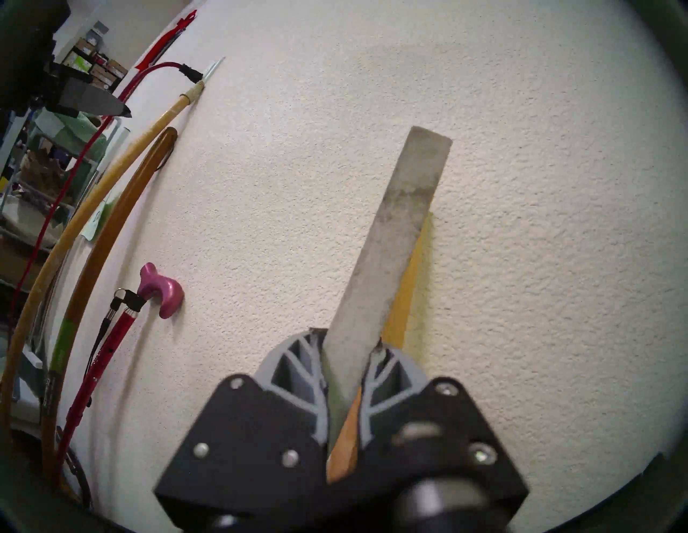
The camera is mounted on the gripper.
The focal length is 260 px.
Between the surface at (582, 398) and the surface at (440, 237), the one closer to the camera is the surface at (582, 398).
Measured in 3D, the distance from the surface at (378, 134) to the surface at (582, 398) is 264 mm.
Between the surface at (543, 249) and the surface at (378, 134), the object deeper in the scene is the surface at (378, 134).
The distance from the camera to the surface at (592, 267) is 139 mm.
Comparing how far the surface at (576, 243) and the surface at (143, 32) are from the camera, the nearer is the surface at (576, 243).
